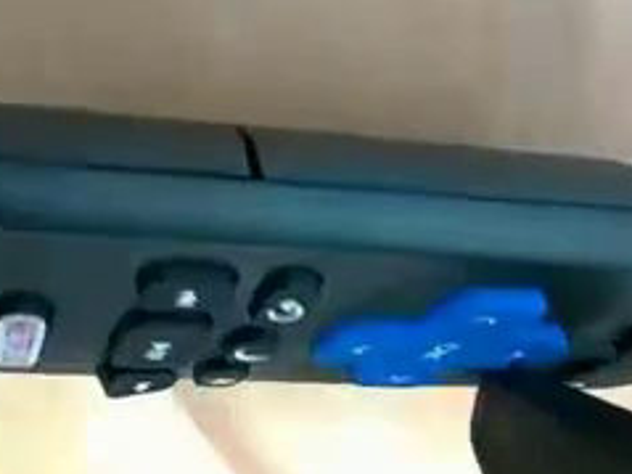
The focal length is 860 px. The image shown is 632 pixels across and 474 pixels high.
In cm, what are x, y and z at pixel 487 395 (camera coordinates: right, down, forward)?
(2.0, 1.9, 11.0)

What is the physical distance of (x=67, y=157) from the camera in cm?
6.7

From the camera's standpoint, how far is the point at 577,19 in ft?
0.332

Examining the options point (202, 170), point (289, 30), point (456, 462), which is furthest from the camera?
point (456, 462)

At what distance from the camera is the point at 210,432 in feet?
0.417

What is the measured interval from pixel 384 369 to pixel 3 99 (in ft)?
0.163

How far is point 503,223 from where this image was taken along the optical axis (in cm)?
7.9

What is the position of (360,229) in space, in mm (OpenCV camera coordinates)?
(3, -1, 75)

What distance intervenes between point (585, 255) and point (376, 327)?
0.063ft

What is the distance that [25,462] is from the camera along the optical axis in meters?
0.122

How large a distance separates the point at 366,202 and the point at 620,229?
2.4cm

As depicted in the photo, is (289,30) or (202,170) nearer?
(202,170)

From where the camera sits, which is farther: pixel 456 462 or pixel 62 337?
pixel 456 462

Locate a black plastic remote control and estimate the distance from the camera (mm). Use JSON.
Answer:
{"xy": [130, 239], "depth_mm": 68}

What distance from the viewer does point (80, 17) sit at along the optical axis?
0.279 feet

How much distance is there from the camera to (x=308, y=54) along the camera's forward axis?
0.095m

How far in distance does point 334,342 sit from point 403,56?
0.033 meters

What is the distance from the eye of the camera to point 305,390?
0.126 m
